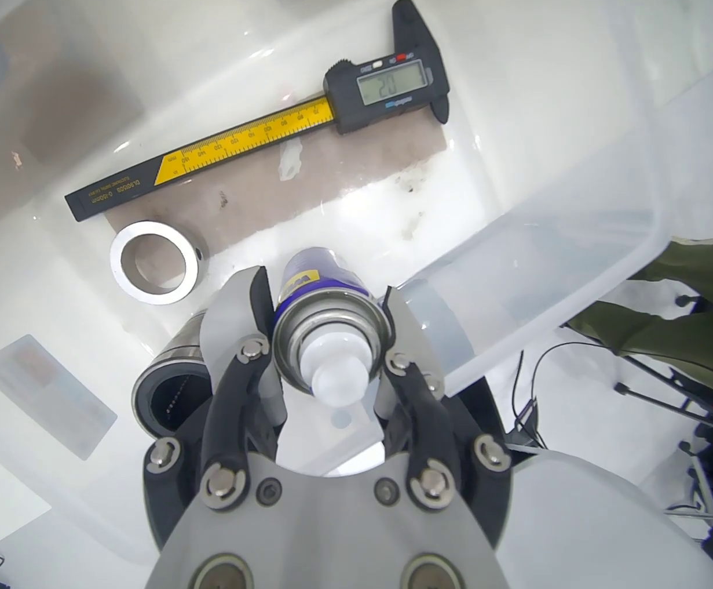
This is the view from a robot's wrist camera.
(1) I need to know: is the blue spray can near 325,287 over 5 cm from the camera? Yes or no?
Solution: yes
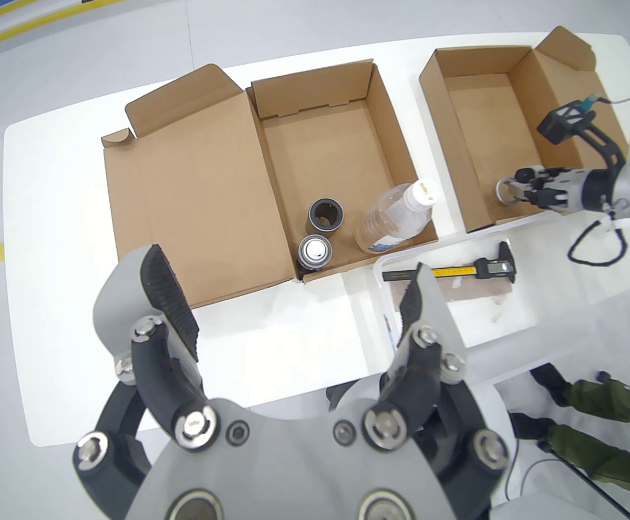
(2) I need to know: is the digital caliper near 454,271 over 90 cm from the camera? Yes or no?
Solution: no
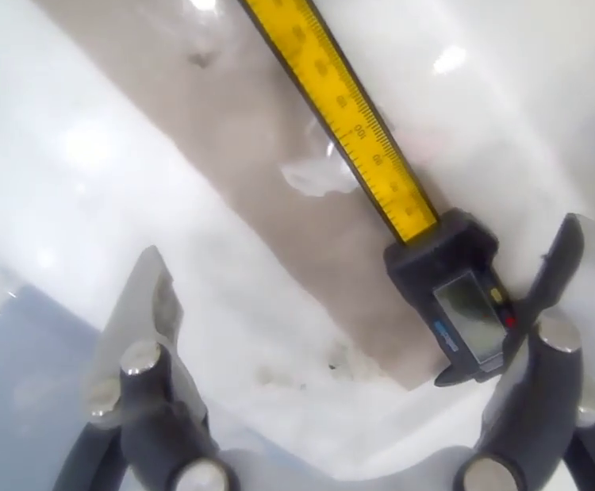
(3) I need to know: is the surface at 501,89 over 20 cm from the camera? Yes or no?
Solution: no
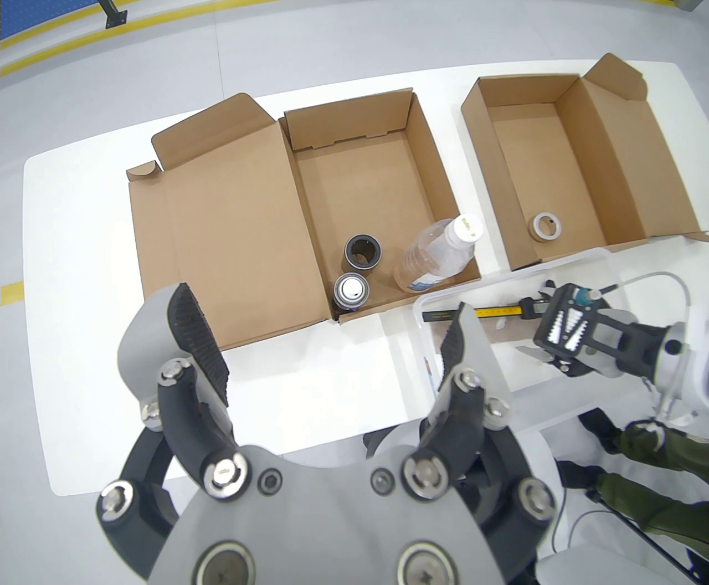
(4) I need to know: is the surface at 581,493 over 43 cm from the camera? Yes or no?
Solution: yes
